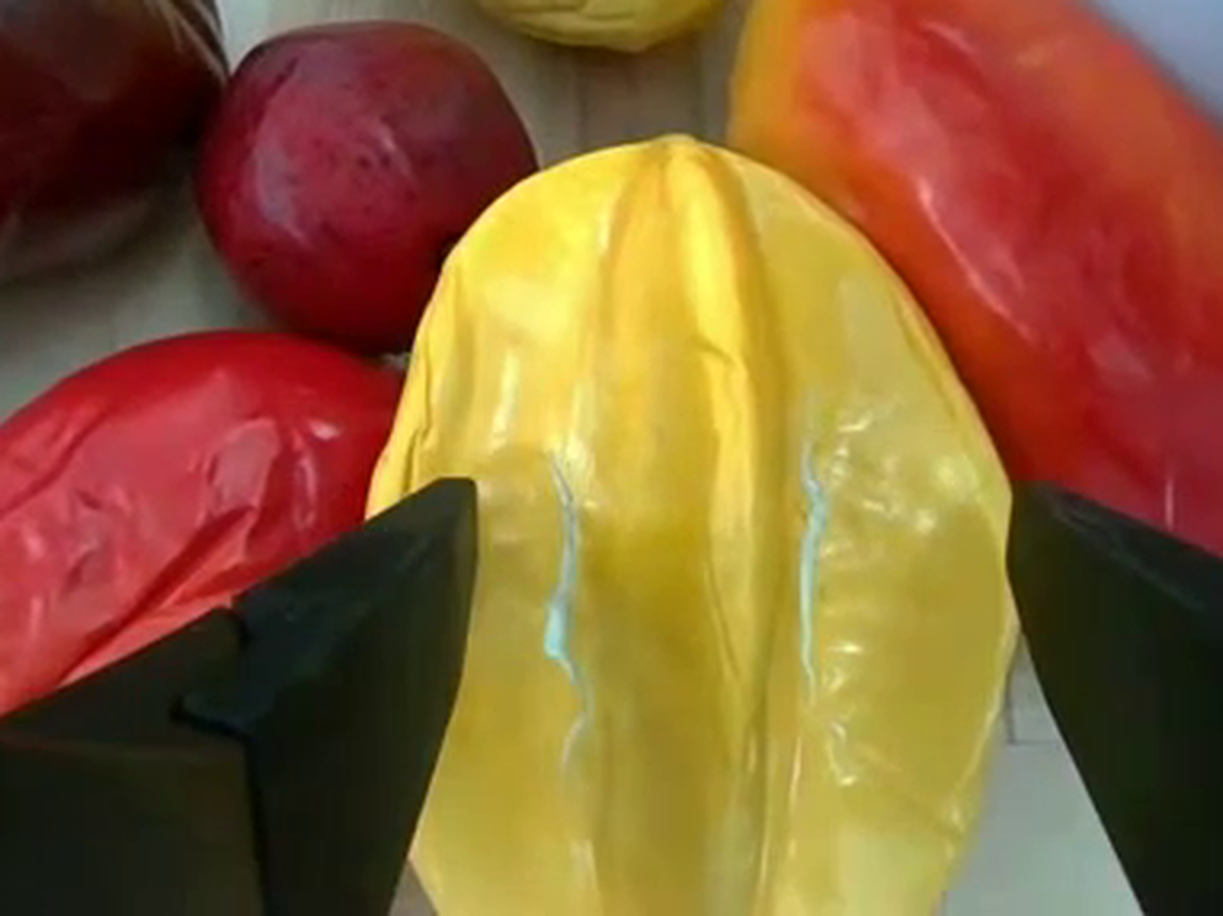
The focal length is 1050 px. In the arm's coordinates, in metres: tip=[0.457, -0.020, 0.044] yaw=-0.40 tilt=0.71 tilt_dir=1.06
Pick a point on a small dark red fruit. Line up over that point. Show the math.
Small dark red fruit: at (356, 168)
Where the gripper would land: (748, 521)
Offset right in the image ~ -0.046 m
Offset up in the image ~ 0.046 m
Image right, in the arm's axes = (cos(yaw), sin(yaw)) = (cos(-0.40), sin(-0.40)) = (0.921, -0.389)
Image up, in the arm's axes = (-sin(yaw), cos(yaw)) = (0.389, 0.921)
Move = offset right * image right + offset up * image up = -0.046 * (0.921, -0.389) + 0.046 * (0.389, 0.921) = (-0.024, 0.060) m
Target = tip + move = (0.457, -0.020) + (-0.024, 0.060) = (0.433, 0.040) m
Distance to move = sqrt((-0.024)**2 + 0.060**2) = 0.065 m
Lined up before moving (within 0.02 m)? 0.065 >= 0.02, so no
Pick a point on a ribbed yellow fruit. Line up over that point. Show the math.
Ribbed yellow fruit: at (696, 517)
Where the gripper would land: (748, 521)
Offset right in the image ~ -0.006 m
Offset up in the image ~ 0.000 m
Image right, in the arm's axes = (cos(yaw), sin(yaw)) = (cos(-0.40), sin(-0.40)) = (0.921, -0.389)
Image up, in the arm's axes = (-sin(yaw), cos(yaw)) = (0.389, 0.921)
Move = offset right * image right + offset up * image up = -0.006 * (0.921, -0.389) + 0.000 * (0.389, 0.921) = (-0.006, 0.002) m
Target = tip + move = (0.457, -0.020) + (-0.006, 0.002) = (0.451, -0.018) m
Distance to move = sqrt((-0.006)**2 + 0.002**2) = 0.006 m
Lined up before moving (within 0.02 m)? 0.006 < 0.02, so yes
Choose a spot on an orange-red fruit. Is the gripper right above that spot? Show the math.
Orange-red fruit: at (1051, 212)
Where the gripper would land: (748, 521)
Offset right in the image ~ 0.040 m
Offset up in the image ~ 0.039 m
Image right, in the arm's axes = (cos(yaw), sin(yaw)) = (cos(-0.40), sin(-0.40)) = (0.921, -0.389)
Image up, in the arm's axes = (-sin(yaw), cos(yaw)) = (0.389, 0.921)
Move = offset right * image right + offset up * image up = 0.040 * (0.921, -0.389) + 0.039 * (0.389, 0.921) = (0.052, 0.020) m
Target = tip + move = (0.457, -0.020) + (0.052, 0.020) = (0.509, 0.000) m
Distance to move = sqrt(0.052**2 + 0.020**2) = 0.056 m
Lined up (within 0.02 m)? 0.056 >= 0.02, so no
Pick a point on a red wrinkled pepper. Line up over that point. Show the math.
Red wrinkled pepper: at (43, 533)
Where the gripper would land: (748, 521)
Offset right in the image ~ -0.075 m
Offset up in the image ~ -0.001 m
Image right, in the arm's axes = (cos(yaw), sin(yaw)) = (cos(-0.40), sin(-0.40)) = (0.921, -0.389)
Image up, in the arm's axes = (-sin(yaw), cos(yaw)) = (0.389, 0.921)
Move = offset right * image right + offset up * image up = -0.075 * (0.921, -0.389) + (-0.001) * (0.389, 0.921) = (-0.069, 0.028) m
Target = tip + move = (0.457, -0.020) + (-0.069, 0.028) = (0.388, 0.008) m
Distance to move = sqrt((-0.069)**2 + 0.028**2) = 0.074 m
Lined up before moving (within 0.02 m)? 0.074 >= 0.02, so no
